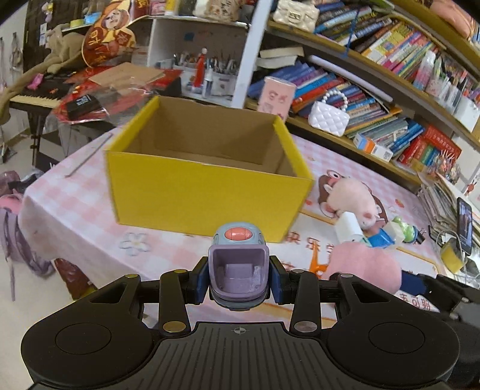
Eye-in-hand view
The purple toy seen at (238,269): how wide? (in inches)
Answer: Roughly 1.3 in
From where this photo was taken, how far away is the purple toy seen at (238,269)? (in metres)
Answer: Roughly 0.124 m
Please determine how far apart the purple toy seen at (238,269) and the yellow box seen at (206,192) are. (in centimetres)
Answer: Roughly 14.2 cm
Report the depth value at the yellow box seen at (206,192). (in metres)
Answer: Roughly 0.251 m
